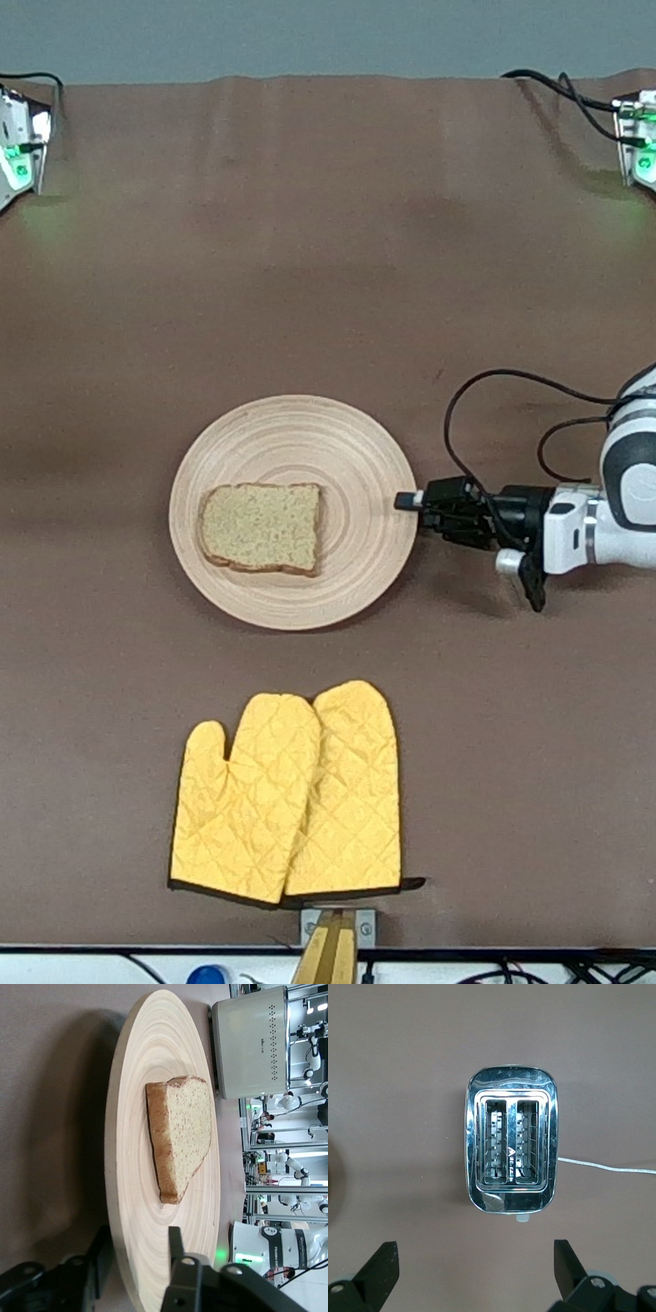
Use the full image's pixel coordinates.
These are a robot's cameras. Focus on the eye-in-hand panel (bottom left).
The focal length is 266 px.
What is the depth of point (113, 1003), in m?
0.224
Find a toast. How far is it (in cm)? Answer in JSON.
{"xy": [184, 1131], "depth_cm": 27.1}
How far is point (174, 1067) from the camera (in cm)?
28.5
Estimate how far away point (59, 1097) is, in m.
0.159
